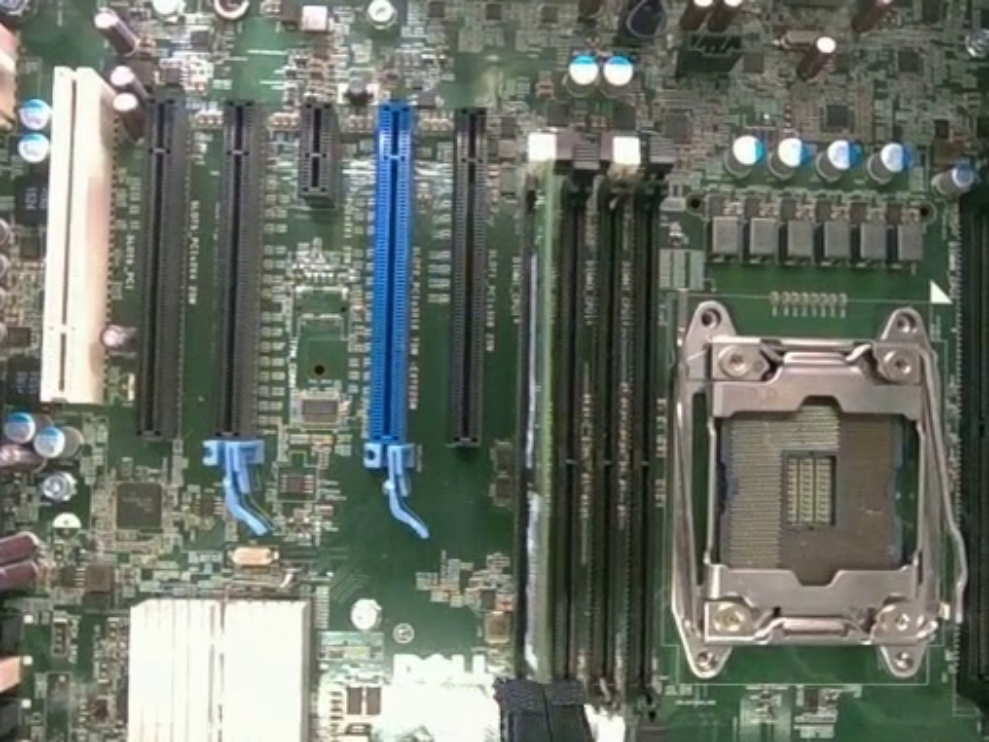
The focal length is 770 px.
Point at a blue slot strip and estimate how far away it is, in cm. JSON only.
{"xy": [386, 450], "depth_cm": 19.8}
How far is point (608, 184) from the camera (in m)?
0.204
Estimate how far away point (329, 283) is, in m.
0.210
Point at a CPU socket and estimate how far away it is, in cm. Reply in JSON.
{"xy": [814, 532], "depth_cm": 21.1}
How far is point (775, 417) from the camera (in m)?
0.210
